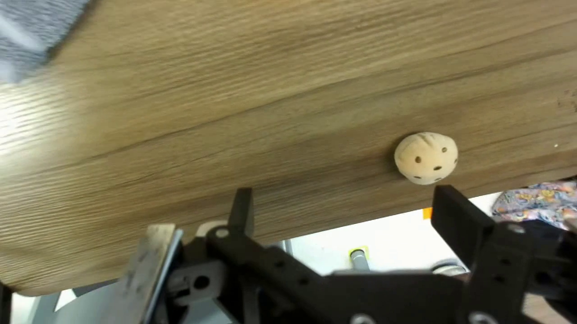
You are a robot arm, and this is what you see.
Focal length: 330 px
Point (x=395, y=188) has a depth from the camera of 34 cm.
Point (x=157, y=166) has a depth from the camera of 30 cm.
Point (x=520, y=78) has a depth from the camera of 28 cm.
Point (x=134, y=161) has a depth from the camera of 30 cm.
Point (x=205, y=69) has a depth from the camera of 26 cm.
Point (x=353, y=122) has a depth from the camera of 29 cm.
